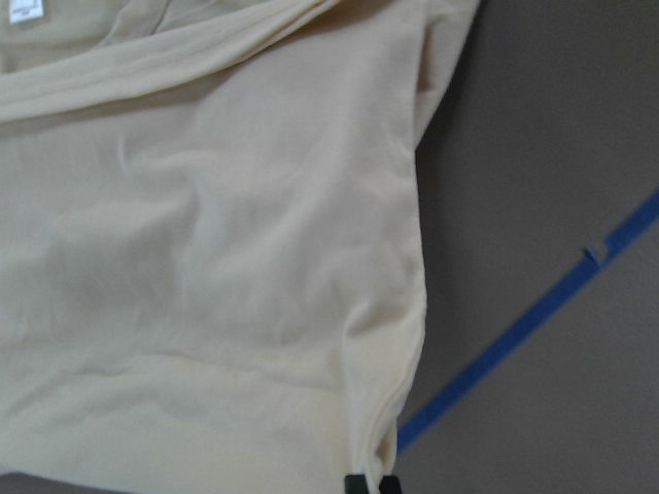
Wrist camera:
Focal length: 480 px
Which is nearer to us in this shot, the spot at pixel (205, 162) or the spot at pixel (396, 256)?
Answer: spot at pixel (396, 256)
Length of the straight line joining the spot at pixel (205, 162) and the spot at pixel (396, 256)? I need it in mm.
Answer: 114
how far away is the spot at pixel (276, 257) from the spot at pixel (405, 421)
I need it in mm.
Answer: 115
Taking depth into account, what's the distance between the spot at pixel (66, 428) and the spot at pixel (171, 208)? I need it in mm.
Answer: 148
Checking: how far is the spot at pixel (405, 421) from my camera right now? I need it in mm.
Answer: 259
